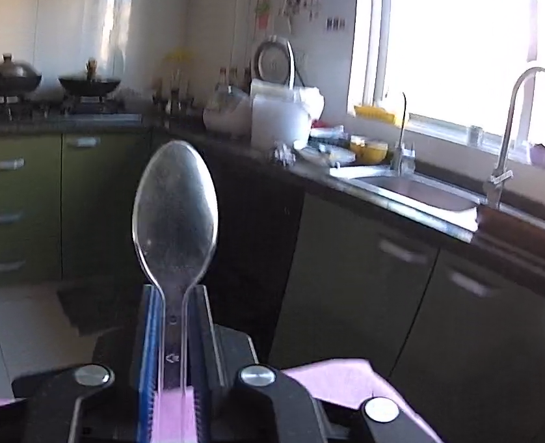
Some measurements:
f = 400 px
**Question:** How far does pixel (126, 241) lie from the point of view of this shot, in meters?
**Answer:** Approximately 1.752 m

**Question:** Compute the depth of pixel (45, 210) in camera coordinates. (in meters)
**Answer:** Approximately 1.430 m

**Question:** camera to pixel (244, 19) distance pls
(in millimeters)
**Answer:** Approximately 1851 mm

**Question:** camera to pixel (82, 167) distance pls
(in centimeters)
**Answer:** Approximately 147.9 cm

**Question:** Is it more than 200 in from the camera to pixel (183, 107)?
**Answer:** No

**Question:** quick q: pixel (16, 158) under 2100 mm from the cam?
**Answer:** Yes

